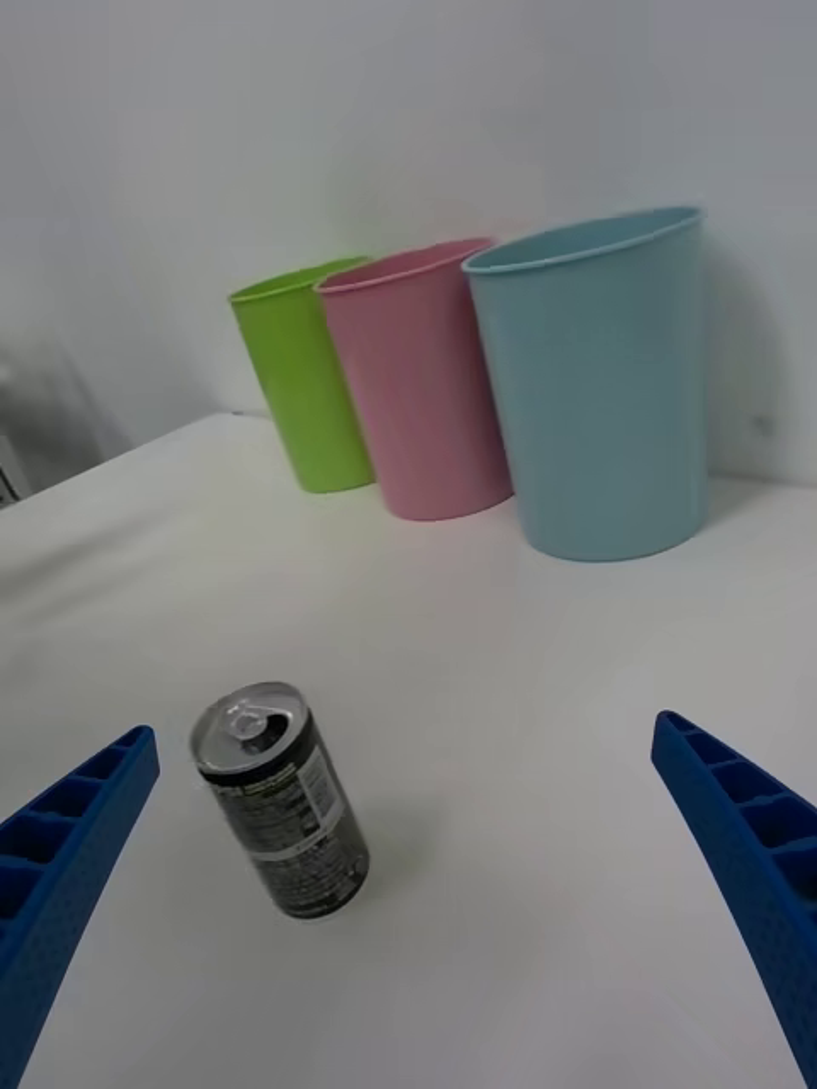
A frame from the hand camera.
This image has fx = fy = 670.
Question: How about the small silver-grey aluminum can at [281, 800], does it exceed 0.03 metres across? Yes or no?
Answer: Yes.

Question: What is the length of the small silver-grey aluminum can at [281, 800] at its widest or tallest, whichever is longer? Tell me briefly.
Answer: 0.113 metres end to end.

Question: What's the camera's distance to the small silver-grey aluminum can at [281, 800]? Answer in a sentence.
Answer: It's about 0.274 metres away.

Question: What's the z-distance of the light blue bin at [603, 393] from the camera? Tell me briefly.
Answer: 0.443 metres.

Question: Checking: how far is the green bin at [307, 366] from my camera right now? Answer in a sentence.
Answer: The camera is 0.687 metres from the green bin at [307, 366].

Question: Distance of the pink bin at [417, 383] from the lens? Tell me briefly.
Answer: Approximately 0.573 metres.

